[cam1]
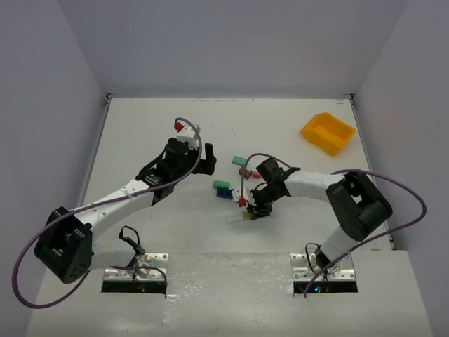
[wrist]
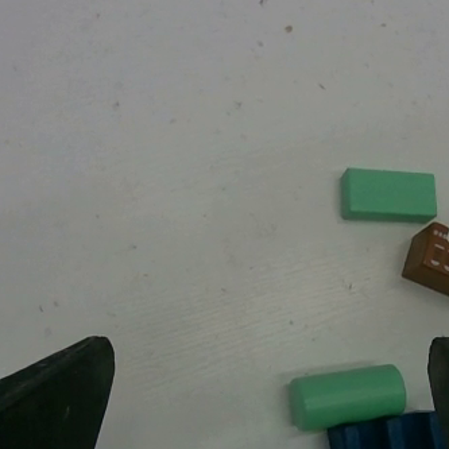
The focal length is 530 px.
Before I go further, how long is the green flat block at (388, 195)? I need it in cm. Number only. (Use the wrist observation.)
6.2
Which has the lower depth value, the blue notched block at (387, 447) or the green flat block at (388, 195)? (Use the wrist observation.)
blue notched block
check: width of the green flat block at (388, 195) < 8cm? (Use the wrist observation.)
Yes.
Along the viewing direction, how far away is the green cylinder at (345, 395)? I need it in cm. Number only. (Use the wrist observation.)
28.1
